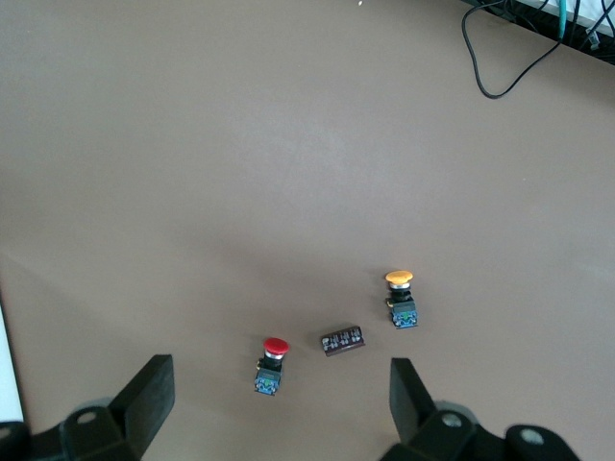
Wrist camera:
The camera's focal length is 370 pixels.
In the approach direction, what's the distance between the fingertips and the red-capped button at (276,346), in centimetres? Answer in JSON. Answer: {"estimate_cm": 37.7}
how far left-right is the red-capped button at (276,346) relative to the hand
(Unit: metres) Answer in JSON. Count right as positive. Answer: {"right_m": -0.036}
